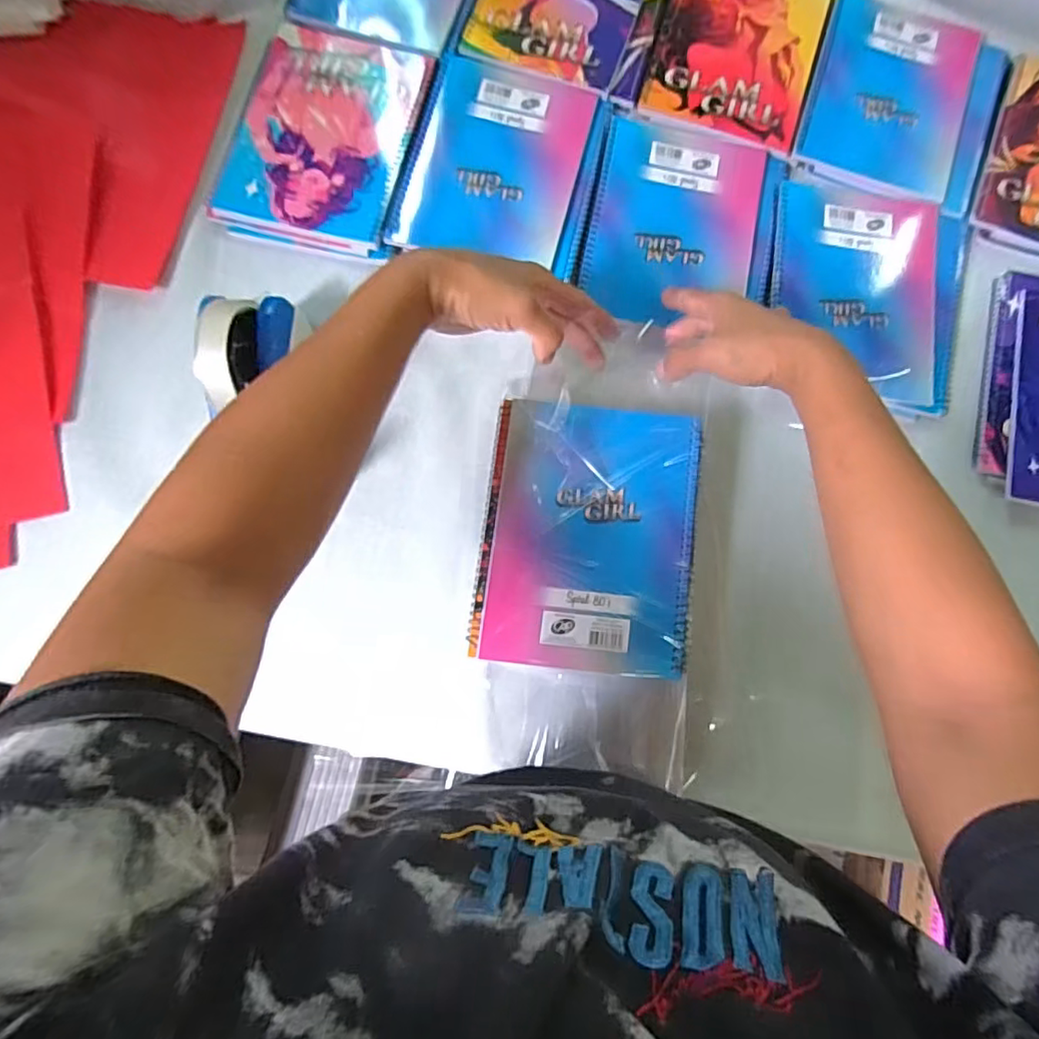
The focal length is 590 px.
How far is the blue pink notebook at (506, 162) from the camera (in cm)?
53.4
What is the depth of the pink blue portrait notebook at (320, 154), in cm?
53.2
